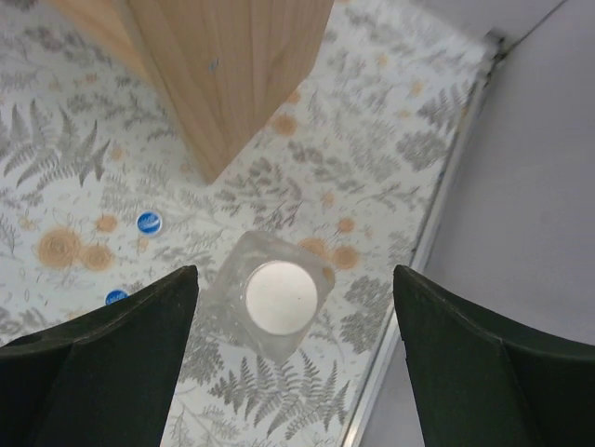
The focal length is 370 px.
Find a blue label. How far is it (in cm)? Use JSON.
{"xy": [150, 221], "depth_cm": 39.8}
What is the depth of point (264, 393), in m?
0.41
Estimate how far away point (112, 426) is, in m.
0.08
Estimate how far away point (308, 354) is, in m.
0.42
